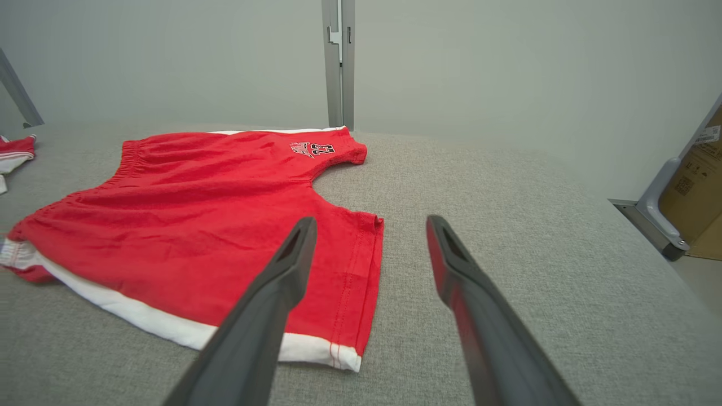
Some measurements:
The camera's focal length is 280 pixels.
The camera is separated from pixel <674, 246> by 75.4cm.
Looking through the camera, pixel <117, 237> is about 21.8cm away.
Ranking pixel <412, 337> and pixel <352, 158> by depth, the farther comes out as pixel <352, 158>.
Of pixel <656, 34> and pixel <203, 288>, the more distant from the viewpoint is pixel <656, 34>.
